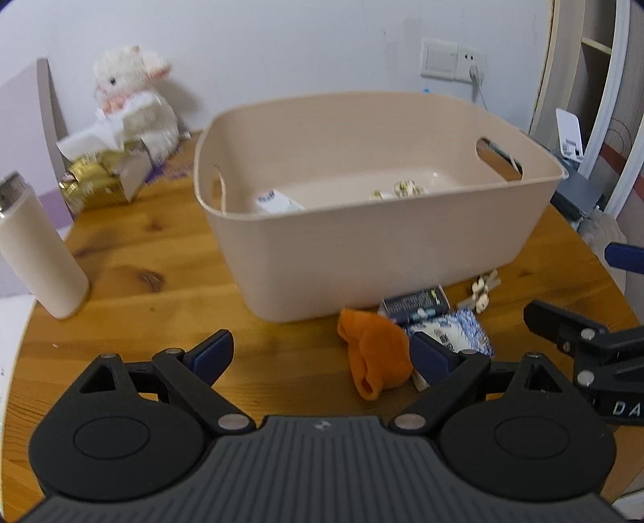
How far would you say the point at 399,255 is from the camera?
0.623 ft

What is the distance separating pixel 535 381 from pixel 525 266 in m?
0.254

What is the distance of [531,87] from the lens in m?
0.569

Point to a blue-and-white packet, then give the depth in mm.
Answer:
(463, 332), 204 mm

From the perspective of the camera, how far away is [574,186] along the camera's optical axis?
48.2 cm

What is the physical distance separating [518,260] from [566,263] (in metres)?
0.081

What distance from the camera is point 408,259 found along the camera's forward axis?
195 millimetres

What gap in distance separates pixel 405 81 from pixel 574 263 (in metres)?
0.497

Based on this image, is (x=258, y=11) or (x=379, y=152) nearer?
(x=379, y=152)

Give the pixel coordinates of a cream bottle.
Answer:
[36, 258]

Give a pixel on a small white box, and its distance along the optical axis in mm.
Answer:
(277, 201), 326 mm

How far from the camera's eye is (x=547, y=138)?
0.666 metres

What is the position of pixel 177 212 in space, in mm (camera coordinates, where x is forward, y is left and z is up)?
(350, 185, 65)

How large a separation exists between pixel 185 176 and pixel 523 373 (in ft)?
1.518

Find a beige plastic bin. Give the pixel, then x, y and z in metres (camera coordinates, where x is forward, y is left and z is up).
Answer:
(362, 250), at (0.176, -0.023, 0.008)

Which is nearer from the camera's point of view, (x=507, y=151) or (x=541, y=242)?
(x=507, y=151)

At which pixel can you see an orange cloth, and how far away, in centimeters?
(378, 358), 19.0 centimeters

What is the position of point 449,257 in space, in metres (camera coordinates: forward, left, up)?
(0.209, -0.094, 0.004)

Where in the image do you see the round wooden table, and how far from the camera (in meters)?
[161,282], 0.271 meters

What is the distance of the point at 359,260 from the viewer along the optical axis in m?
0.183

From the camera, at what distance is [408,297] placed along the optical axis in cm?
22.7

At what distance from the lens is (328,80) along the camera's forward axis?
52.9cm

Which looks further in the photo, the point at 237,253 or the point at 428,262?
the point at 428,262
